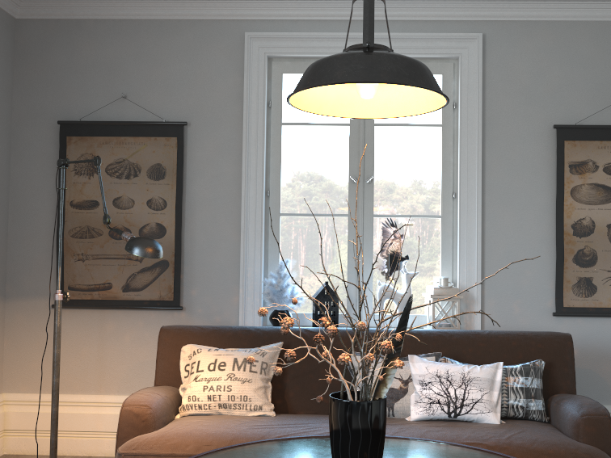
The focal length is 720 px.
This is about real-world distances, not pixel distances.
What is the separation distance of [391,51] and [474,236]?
2229mm

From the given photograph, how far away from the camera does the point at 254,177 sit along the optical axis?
435cm

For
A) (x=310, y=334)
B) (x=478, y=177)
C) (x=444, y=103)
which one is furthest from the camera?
(x=478, y=177)

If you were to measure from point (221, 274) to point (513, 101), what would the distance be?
6.71 feet

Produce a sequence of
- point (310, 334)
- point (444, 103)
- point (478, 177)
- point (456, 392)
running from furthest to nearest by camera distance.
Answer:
1. point (478, 177)
2. point (310, 334)
3. point (456, 392)
4. point (444, 103)

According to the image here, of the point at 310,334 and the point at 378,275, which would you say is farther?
the point at 378,275

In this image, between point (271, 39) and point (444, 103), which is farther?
point (271, 39)

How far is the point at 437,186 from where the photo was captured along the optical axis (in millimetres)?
4320

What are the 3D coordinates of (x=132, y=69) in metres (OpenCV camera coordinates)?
(-1.06, -0.98, 4.46)

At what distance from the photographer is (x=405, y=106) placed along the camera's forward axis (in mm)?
2402

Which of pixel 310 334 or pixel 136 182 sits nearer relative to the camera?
pixel 310 334

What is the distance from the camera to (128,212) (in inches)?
172

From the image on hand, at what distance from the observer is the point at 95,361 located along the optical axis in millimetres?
4389

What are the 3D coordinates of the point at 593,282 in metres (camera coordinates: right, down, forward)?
(1.70, 0.31, 4.14)

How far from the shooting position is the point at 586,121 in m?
4.23

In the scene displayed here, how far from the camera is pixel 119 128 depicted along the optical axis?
4400 mm

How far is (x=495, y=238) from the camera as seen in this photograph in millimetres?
4234

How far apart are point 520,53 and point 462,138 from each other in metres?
0.62

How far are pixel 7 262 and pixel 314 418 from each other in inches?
89.4

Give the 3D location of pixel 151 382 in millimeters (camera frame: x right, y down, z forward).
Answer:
(-923, 923, 4356)

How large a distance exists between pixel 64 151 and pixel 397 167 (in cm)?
202

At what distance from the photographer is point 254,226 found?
14.2 ft

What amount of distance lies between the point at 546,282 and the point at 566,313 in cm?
21
